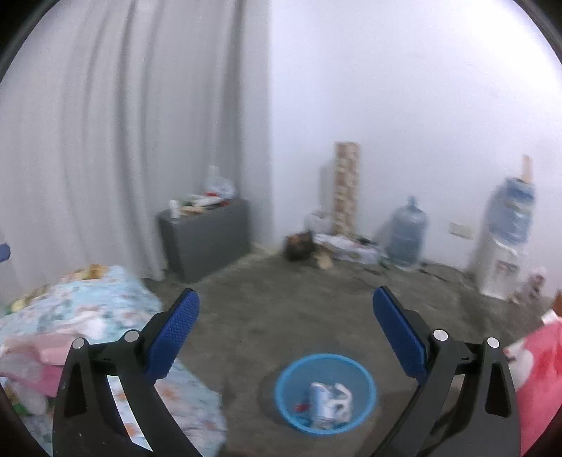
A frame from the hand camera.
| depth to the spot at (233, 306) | 103.7cm |
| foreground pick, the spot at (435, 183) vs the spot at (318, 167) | the spot at (435, 183) |
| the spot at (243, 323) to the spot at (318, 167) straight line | 135.7cm |
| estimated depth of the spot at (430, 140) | 111.3cm |
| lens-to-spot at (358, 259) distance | 137.6cm |
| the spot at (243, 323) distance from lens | 92.0cm |
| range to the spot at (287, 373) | 47.8cm |
